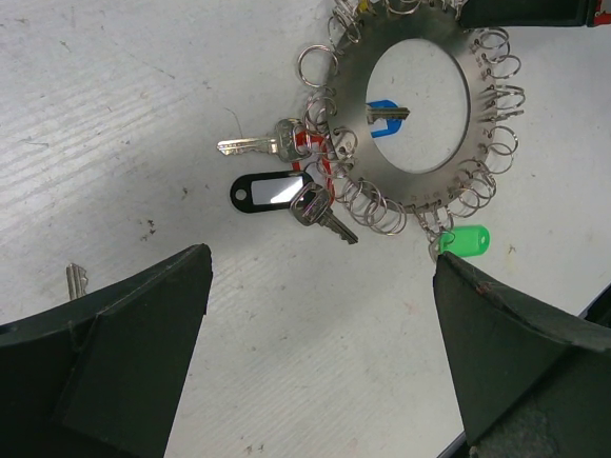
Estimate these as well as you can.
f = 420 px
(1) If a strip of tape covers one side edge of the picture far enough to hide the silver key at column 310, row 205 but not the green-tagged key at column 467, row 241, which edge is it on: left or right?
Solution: Left.
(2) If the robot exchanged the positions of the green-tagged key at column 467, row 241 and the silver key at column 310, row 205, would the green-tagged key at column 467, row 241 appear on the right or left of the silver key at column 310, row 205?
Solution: Left.
